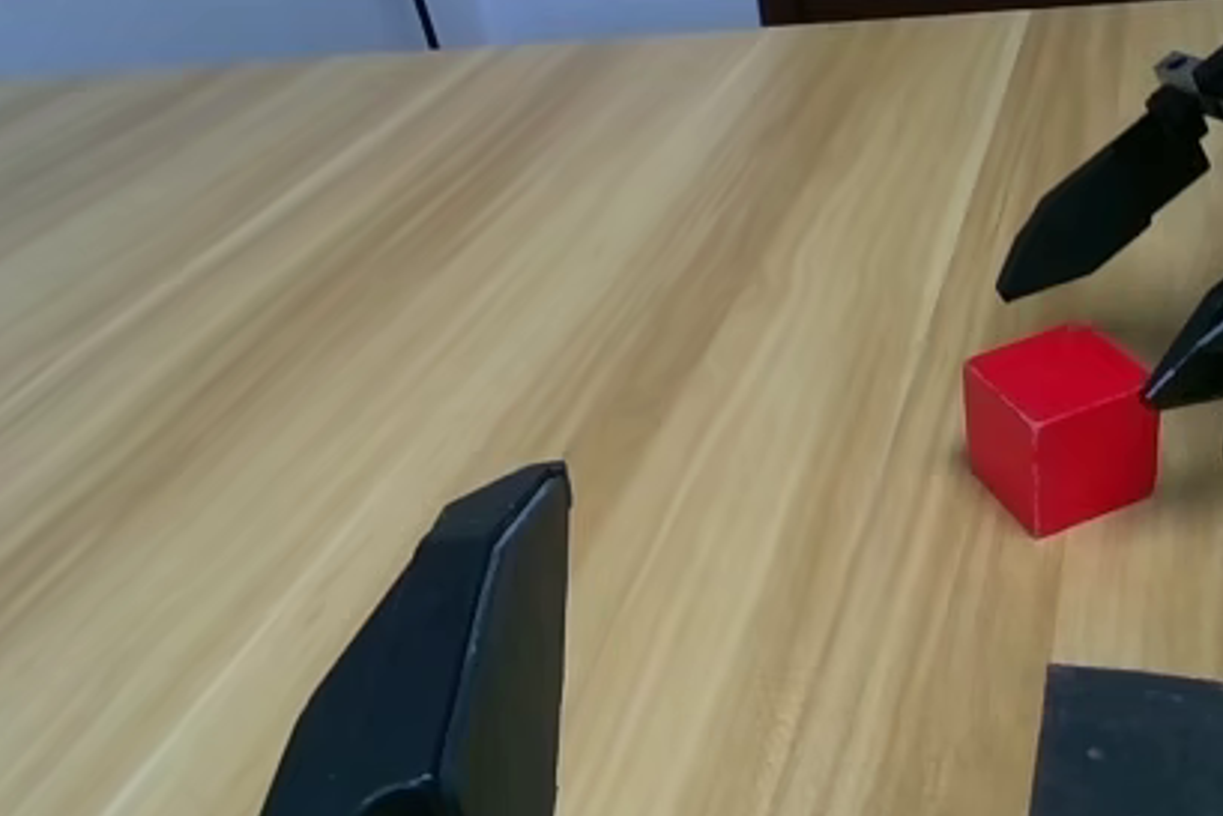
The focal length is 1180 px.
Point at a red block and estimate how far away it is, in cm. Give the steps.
Location: (1066, 440)
Endpoints: (1033, 340), (1091, 516)
Size in the image = sqrt((1091 - 1033)**2 + (516 - 340)**2) = 185 px
Physical size ~ 5.2 cm
Distance = focal length * physical size / size in the image = 1180 * 5.2 / 185 = 33.2 cm
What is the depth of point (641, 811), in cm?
27.0
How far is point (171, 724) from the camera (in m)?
0.311
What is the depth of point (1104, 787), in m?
0.259
